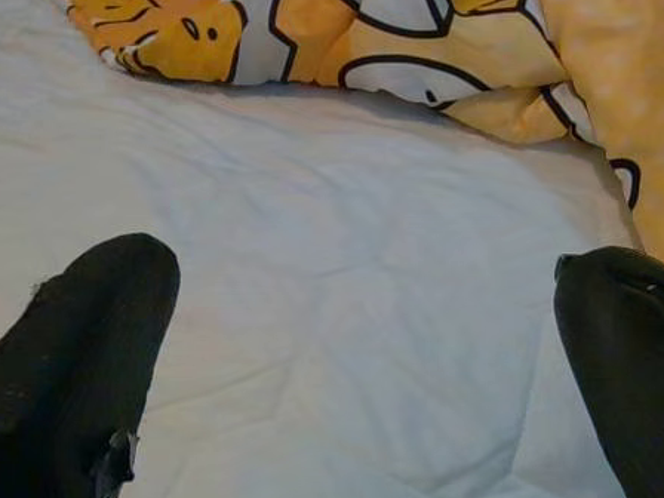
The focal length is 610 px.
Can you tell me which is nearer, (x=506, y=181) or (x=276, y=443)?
(x=276, y=443)

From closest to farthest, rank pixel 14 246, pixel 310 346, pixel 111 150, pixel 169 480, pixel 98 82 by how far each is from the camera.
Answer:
pixel 169 480, pixel 310 346, pixel 14 246, pixel 111 150, pixel 98 82

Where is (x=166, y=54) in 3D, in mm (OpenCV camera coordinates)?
(-136, -160, 491)

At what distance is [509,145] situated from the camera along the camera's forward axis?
0.433 meters

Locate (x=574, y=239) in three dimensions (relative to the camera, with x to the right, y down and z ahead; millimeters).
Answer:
(145, -6, 368)

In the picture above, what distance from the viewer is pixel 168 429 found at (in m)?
0.285

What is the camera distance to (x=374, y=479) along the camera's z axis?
0.276 meters

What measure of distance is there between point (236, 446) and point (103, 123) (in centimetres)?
30.5

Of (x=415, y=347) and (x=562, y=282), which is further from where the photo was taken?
(x=415, y=347)

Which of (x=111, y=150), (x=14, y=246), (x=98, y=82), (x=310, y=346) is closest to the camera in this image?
(x=310, y=346)

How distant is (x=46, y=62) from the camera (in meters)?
0.557

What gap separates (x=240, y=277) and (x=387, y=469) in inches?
5.26

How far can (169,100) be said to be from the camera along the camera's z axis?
0.497 metres

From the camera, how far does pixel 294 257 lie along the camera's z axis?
361 millimetres

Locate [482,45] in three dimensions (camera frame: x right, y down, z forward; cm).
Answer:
(10.1, -13.8, 40.8)

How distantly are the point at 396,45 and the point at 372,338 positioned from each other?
218mm

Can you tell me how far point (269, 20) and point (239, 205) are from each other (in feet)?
0.542

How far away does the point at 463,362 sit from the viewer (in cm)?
31.3

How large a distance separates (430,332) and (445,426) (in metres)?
0.050

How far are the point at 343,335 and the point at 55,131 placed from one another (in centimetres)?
30.2

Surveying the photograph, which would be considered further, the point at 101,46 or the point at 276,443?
the point at 101,46

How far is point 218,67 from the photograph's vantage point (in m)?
0.485

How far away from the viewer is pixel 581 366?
9.3 cm
